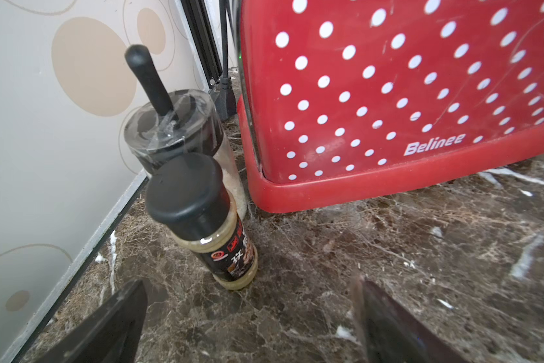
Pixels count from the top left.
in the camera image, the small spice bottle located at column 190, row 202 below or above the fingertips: Above
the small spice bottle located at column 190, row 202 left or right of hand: Left
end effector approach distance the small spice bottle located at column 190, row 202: 0.8 in
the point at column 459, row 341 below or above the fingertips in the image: Below
